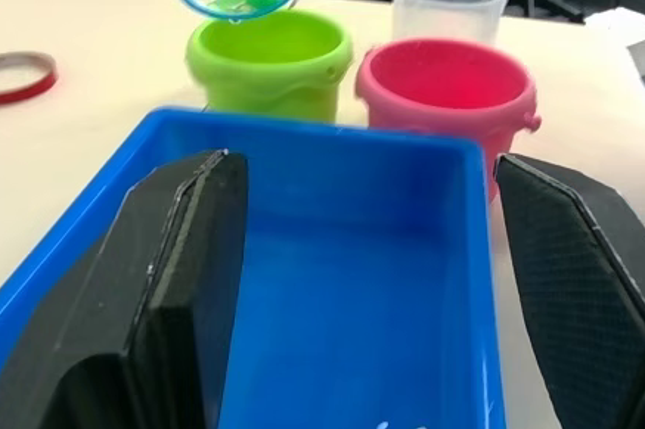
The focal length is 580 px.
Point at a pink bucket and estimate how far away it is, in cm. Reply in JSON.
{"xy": [492, 84], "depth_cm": 36.3}
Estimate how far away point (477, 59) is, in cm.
35.6
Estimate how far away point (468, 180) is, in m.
0.28
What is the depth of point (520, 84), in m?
0.34
